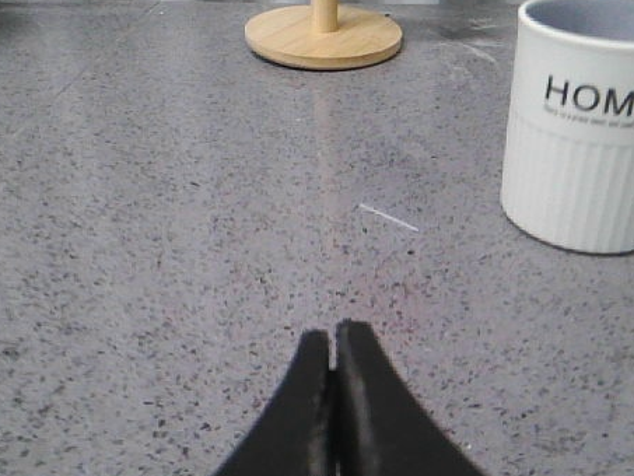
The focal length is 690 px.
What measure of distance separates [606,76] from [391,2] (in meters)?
0.48

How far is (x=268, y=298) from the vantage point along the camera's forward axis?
0.946 feet

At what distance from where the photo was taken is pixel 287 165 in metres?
0.39

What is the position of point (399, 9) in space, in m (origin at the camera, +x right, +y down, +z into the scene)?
(0.080, -0.221, 0.652)

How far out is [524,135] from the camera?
0.30m

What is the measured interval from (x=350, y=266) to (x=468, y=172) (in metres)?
0.11

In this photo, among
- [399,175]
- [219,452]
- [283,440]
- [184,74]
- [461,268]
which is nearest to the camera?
[283,440]

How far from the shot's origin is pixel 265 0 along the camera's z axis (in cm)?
70.8

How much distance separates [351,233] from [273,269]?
0.04 metres

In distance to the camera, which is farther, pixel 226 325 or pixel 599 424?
pixel 226 325

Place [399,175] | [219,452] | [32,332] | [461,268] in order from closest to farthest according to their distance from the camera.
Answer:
[219,452]
[32,332]
[461,268]
[399,175]

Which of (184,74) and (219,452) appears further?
(184,74)

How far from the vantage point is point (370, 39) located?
53.5 centimetres

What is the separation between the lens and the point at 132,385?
250mm

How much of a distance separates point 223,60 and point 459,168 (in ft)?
0.77

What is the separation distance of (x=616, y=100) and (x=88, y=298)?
0.744 ft

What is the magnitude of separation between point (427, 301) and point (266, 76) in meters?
0.27

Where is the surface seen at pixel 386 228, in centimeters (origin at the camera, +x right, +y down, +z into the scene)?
(3.4, -0.4, 33.2)

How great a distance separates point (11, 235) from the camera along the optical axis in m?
0.33

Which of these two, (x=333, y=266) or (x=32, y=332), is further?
(x=333, y=266)

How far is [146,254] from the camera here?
1.033ft

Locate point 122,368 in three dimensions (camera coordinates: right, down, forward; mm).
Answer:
(-71, 47, 256)

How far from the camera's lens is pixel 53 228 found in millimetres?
332
